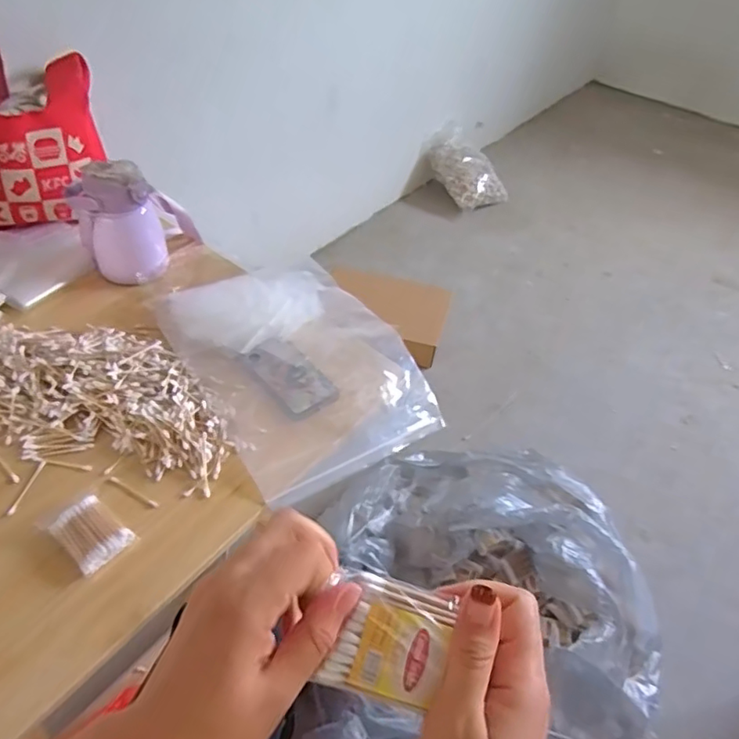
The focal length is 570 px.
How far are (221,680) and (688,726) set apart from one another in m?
1.192

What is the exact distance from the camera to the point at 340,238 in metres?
1.791

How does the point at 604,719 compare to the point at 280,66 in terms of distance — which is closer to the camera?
the point at 604,719

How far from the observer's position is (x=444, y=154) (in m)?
2.001

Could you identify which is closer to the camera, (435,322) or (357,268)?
(435,322)

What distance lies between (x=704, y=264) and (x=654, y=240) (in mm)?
189

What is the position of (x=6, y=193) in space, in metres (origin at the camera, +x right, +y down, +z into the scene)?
(-0.541, -0.262, 0.851)

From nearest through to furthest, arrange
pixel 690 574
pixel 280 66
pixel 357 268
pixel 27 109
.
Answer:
pixel 27 109, pixel 690 574, pixel 280 66, pixel 357 268

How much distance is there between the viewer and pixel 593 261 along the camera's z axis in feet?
6.010

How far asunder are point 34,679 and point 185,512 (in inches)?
7.66

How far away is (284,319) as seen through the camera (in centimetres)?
81.1

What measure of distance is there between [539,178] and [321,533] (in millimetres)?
2149

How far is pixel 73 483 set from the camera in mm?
640

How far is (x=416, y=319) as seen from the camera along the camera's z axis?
1478 mm

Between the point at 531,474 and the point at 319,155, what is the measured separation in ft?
3.392

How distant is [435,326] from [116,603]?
1056 millimetres

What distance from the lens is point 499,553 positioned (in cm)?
109.2

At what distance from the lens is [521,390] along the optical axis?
153.4 cm

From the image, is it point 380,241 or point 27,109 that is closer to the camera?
point 27,109

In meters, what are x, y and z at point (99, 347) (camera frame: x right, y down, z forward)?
(-0.346, -0.029, 0.729)

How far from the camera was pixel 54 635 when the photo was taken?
53.8 cm

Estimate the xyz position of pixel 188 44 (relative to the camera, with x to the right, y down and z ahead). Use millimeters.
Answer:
(-407, -731, 1282)

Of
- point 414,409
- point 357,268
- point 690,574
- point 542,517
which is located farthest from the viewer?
point 357,268
